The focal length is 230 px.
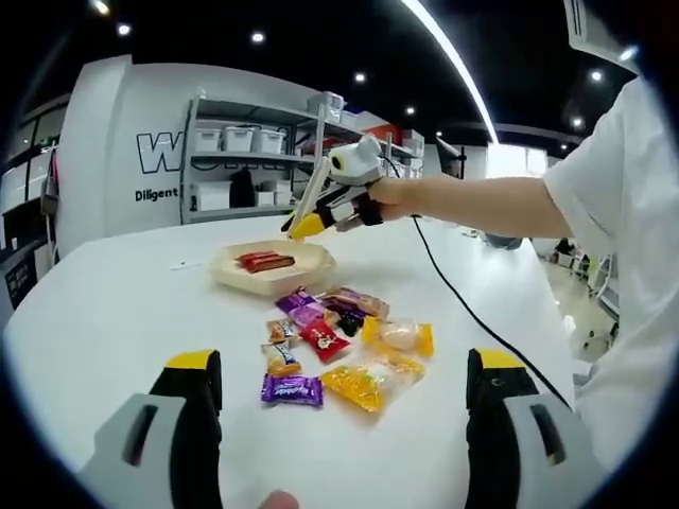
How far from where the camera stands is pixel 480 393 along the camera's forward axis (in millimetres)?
64

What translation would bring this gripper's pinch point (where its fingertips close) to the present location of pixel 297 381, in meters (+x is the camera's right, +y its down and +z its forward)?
(-0.031, 0.042, 0.019)

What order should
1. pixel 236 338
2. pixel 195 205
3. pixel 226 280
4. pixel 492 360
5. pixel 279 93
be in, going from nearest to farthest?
pixel 492 360, pixel 236 338, pixel 226 280, pixel 195 205, pixel 279 93

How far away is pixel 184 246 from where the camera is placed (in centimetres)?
48.4

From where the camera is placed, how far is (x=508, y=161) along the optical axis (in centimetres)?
368.5

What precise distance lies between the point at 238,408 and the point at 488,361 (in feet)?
0.511

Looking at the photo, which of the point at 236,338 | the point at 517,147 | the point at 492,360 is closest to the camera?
the point at 492,360

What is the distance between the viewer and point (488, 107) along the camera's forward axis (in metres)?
2.780

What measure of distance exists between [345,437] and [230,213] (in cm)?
233.3

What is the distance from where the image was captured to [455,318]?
0.819ft

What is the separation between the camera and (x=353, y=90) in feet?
10.043

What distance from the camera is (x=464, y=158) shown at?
1.835 metres

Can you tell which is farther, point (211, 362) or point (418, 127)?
point (418, 127)

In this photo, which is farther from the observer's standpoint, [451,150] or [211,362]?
[451,150]

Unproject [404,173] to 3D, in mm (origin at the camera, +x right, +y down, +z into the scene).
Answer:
(1177, -1577, 4030)

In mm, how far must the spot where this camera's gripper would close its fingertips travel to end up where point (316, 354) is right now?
74

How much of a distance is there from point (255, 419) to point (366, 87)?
4235mm

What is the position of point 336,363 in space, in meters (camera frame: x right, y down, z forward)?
(-0.006, 0.092, 0.175)

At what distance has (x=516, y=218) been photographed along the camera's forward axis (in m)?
0.243

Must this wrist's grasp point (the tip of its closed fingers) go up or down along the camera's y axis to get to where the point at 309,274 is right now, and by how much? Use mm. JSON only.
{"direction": "up", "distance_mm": 25}

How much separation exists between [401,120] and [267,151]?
341.9cm

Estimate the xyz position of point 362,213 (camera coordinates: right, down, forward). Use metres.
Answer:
(0.031, -0.068, 0.368)

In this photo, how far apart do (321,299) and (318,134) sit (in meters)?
2.514

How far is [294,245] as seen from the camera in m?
0.434

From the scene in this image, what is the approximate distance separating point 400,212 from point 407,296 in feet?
0.464

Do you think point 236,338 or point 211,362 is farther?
point 236,338

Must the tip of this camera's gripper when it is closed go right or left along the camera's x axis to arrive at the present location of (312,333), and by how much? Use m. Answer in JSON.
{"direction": "left", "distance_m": 0.027}
